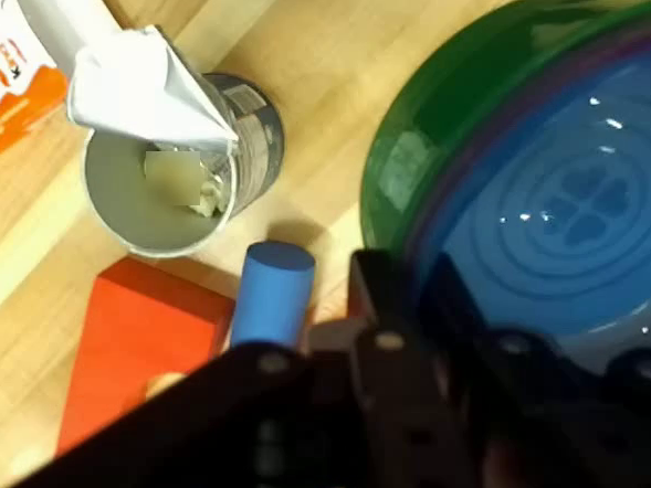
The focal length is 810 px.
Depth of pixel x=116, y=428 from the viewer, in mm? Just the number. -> 102
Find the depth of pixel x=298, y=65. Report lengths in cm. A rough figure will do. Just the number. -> 42
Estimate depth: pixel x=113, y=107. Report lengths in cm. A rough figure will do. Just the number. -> 34
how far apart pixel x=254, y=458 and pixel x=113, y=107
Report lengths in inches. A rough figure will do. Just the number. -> 10
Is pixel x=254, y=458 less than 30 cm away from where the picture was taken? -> Yes
